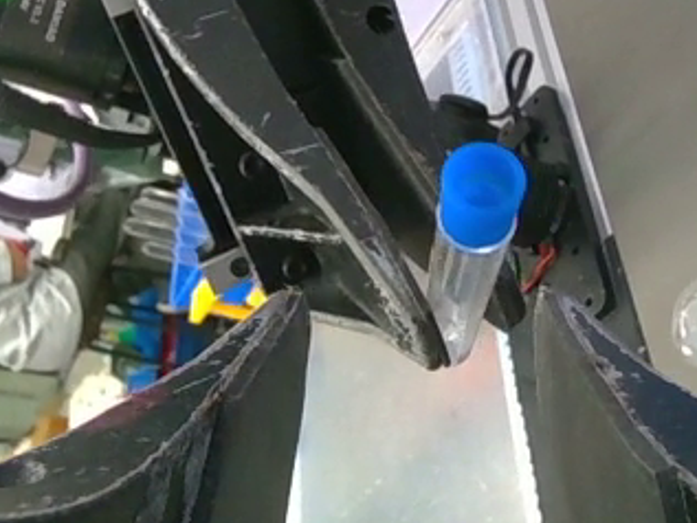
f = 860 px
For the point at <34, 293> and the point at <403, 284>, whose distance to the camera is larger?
The point at <34, 293>
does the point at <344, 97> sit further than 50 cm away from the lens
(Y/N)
N
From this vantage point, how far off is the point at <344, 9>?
20.4 cm
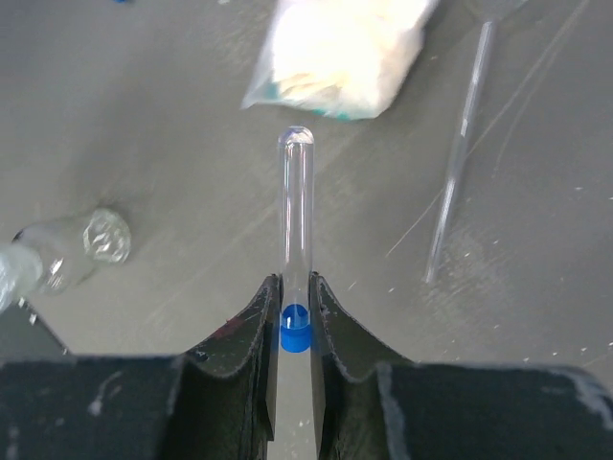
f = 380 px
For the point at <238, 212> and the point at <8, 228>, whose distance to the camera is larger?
The point at <8, 228>
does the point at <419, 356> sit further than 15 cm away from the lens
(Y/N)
Y
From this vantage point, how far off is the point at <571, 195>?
19.3 cm
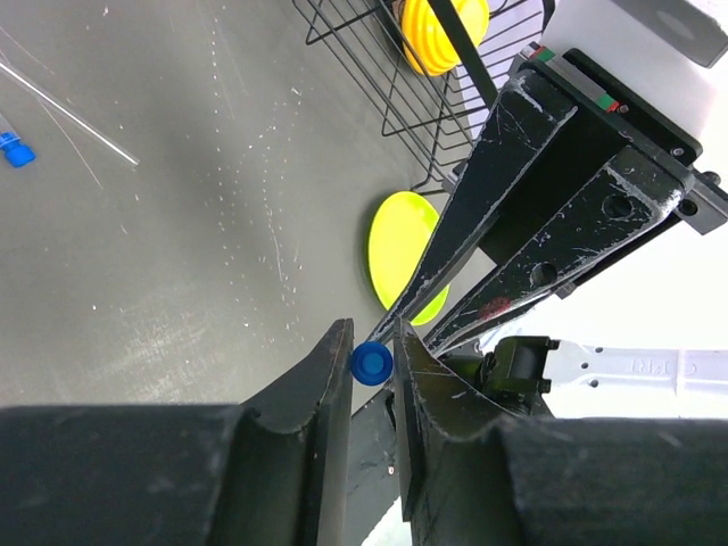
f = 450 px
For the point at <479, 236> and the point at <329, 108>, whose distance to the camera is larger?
The point at <329, 108>
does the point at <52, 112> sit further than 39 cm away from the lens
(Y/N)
N
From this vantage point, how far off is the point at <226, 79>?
36.1 cm
